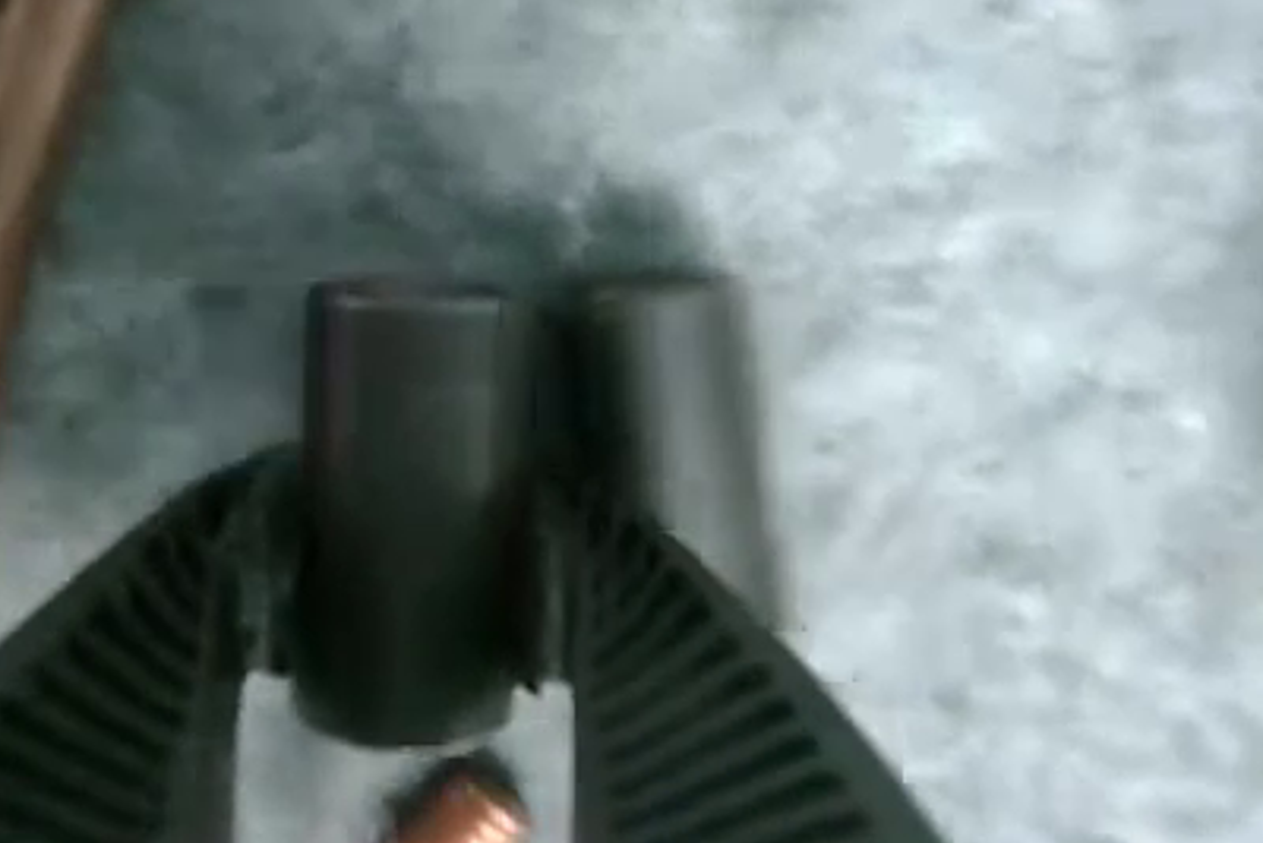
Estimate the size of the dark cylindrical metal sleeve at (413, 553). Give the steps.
Actual span ≈ 3.5 cm
Edges: (403, 742), (428, 284)
Span in the image = √((428 − 403)² + (742 − 284)²) = 459 px
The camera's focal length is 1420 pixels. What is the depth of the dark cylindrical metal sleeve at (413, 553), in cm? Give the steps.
Distance = focal length × actual span / span in the image = 1420 × 3.5 / 459 = 10.8 cm
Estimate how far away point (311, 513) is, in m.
0.112
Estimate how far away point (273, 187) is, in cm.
12.5
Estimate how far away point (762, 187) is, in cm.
12.7
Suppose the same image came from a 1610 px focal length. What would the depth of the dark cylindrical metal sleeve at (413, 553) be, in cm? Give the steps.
Distance = focal length × actual span / span in the image = 1610 × 3.5 / 459 = 12.3 cm
